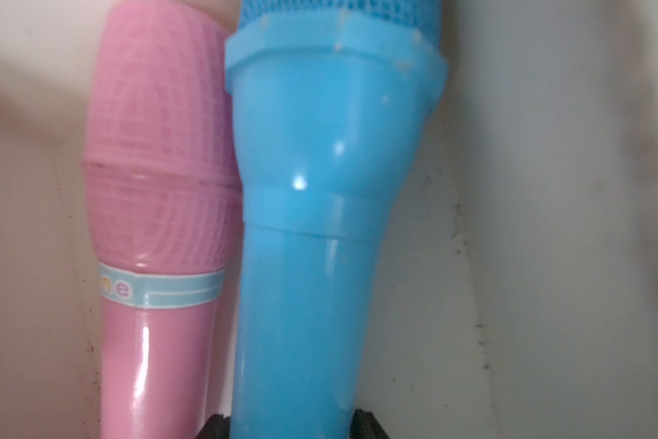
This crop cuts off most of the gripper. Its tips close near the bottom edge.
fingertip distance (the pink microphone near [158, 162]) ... 84 mm
